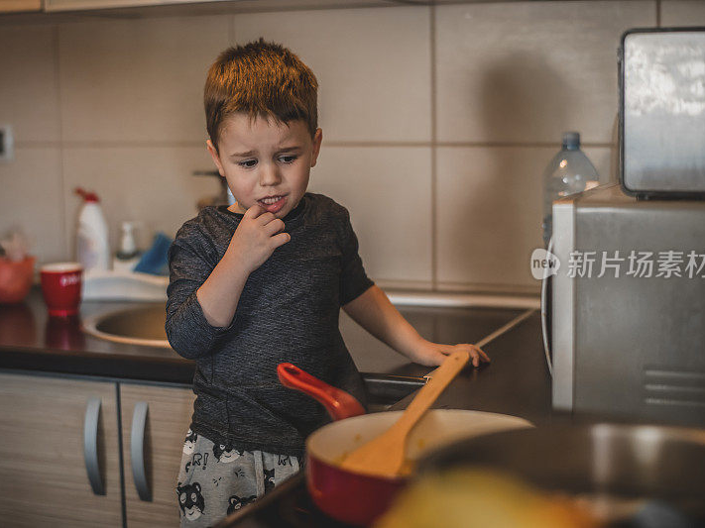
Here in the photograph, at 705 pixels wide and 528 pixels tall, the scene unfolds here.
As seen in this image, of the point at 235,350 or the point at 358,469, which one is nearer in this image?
the point at 358,469

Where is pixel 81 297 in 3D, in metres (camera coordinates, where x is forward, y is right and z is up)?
(1.78, -0.56, -0.07)

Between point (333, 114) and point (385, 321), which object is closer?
point (385, 321)

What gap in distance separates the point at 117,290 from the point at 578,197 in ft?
4.06

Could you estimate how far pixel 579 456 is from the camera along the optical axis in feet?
1.79

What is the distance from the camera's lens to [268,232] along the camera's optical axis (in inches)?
41.9

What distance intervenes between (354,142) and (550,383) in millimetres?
857

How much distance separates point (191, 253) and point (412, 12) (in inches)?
31.2

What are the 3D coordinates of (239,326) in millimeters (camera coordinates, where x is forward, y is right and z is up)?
(1161, -153, -84)

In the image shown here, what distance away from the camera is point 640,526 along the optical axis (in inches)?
18.1

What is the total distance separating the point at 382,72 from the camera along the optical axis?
174 centimetres

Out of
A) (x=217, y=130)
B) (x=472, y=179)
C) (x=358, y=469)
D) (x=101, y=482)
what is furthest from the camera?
(x=472, y=179)

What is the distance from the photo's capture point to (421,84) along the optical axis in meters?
1.72

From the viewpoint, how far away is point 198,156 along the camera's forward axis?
1.90 metres

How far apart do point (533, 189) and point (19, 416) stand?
103cm

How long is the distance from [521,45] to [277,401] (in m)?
0.88

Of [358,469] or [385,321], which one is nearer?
[358,469]

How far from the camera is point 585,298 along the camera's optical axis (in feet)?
2.68

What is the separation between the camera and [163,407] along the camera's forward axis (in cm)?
138

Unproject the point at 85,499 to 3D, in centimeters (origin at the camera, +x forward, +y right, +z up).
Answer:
(147, -46, -40)

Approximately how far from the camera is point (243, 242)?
106cm

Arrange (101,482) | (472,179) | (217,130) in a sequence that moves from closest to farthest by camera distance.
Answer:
(217,130), (101,482), (472,179)

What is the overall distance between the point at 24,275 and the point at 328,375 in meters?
0.94
